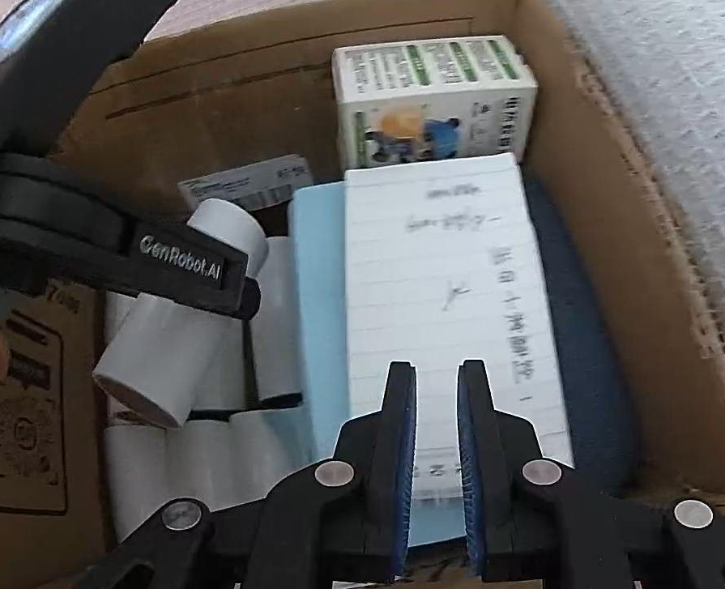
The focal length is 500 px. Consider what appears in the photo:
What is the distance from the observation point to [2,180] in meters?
0.106

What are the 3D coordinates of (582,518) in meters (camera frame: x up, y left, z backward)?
(-0.036, -0.033, -0.067)

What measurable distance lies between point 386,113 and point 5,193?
151 mm

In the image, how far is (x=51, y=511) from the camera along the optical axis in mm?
212

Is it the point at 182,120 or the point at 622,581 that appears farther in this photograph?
the point at 182,120

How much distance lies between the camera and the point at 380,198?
0.656 ft

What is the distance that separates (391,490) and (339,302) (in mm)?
117

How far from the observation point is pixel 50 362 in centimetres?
23.7

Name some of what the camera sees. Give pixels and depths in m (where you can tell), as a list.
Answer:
- lined notepad (445, 280): 0.183 m
- light blue book (320, 280): 0.199 m
- roll (163, 345)
- box (639, 184)

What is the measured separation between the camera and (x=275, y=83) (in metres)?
0.230

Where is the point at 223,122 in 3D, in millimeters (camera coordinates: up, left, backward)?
(88, 75, -244)

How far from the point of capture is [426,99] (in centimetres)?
19.4

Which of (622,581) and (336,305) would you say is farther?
(336,305)

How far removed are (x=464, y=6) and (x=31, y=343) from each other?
282 millimetres

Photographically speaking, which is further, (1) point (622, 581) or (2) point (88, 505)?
(2) point (88, 505)

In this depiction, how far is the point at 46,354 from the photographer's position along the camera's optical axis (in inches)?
9.27

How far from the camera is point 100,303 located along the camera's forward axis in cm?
28.3

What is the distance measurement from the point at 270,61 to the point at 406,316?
0.140m
